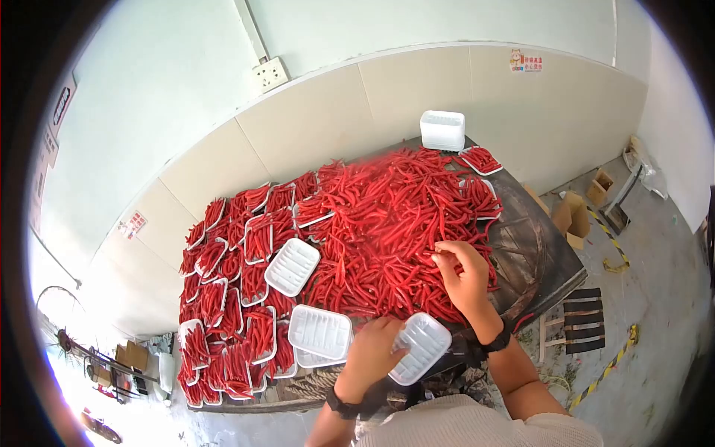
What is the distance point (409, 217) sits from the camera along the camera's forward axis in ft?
1.58

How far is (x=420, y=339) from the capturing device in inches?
15.98

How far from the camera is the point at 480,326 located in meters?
0.31

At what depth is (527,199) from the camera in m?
0.53

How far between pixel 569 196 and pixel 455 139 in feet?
3.38

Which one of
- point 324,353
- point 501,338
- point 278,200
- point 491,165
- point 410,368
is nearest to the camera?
point 501,338

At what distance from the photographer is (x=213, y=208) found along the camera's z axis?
643 mm

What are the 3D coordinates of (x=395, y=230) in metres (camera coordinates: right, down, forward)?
(0.037, -0.014, 0.491)

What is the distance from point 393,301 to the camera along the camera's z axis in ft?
1.46

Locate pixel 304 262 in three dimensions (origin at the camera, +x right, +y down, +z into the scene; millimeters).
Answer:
(-179, 64, 540)

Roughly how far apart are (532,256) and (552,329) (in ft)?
3.10

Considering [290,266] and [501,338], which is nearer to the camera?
[501,338]

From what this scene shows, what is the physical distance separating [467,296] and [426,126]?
0.54 metres

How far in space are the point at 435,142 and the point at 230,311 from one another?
2.484ft

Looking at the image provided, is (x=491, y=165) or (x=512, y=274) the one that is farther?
(x=491, y=165)

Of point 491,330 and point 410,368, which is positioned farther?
point 410,368

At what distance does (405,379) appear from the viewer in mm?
358

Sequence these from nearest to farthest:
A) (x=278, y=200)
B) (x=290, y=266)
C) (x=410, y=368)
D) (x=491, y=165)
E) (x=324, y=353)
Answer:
(x=410, y=368) → (x=324, y=353) → (x=290, y=266) → (x=491, y=165) → (x=278, y=200)

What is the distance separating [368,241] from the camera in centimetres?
51.6

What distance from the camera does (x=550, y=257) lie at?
1.397ft

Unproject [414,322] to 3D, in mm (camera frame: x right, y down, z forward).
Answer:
(72, 168, 422)

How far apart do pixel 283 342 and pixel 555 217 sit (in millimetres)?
1632

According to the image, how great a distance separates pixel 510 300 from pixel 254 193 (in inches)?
30.25
